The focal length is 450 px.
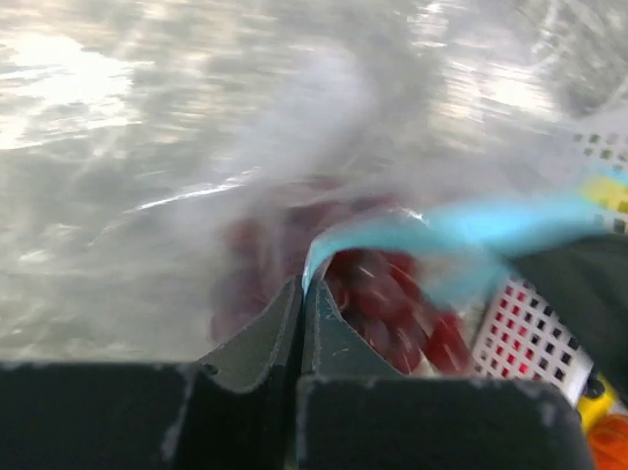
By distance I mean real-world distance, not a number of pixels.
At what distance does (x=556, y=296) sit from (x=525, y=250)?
0.02m

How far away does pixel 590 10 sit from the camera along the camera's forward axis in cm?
32.4

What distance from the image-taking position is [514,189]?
0.34 m

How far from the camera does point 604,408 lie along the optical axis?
1.272 ft

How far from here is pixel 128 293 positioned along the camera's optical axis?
0.23 meters

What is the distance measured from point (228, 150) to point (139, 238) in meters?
0.06

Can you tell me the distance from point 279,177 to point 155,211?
68 millimetres

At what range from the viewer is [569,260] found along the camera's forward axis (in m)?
0.17

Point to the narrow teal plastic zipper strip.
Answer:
(467, 231)

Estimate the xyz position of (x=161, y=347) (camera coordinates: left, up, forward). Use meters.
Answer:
(0.083, -0.061, 0.248)

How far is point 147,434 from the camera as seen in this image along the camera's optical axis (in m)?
0.03

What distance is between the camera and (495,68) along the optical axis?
299 millimetres

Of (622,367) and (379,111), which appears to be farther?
(379,111)

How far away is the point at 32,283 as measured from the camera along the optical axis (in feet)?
0.70

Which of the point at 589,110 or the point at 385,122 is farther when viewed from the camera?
the point at 589,110

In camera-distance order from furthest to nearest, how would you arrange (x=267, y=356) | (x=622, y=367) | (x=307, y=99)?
(x=307, y=99) > (x=622, y=367) > (x=267, y=356)

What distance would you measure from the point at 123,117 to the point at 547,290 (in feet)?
0.66

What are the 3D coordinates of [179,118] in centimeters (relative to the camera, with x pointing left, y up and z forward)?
(6.6, 5.7, 22.3)
